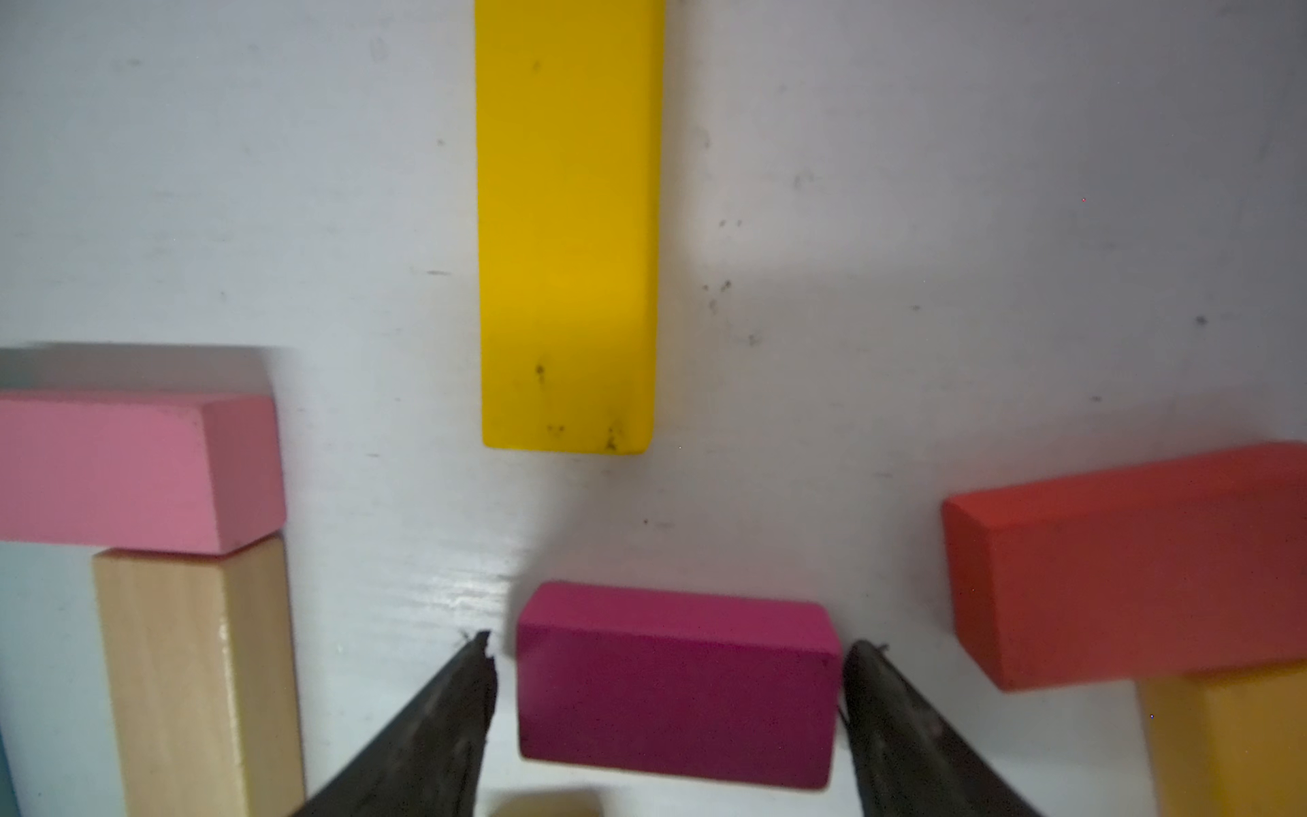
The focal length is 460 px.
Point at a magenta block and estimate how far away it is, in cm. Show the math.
Position in the image: (691, 685)
Opposite edges: (517, 671), (837, 698)
Size in the image = sqrt((837 - 517)^2 + (698 - 671)^2) = 321 px
True size: about 5.9 cm
Depth = focal length * true size / size in the image = 460 * 5.9 / 321 = 8.5 cm
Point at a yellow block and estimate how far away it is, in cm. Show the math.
Position in the image: (569, 58)
Opposite edges: (479, 226), (657, 226)
Size in the image = 657 - 479 = 178 px
True size: about 3.0 cm
Depth = focal length * true size / size in the image = 460 * 3.0 / 178 = 7.8 cm
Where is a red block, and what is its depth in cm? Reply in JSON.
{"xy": [1127, 571], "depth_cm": 7.5}
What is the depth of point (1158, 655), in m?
0.08
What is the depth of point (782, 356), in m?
0.09
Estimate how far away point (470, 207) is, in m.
0.09
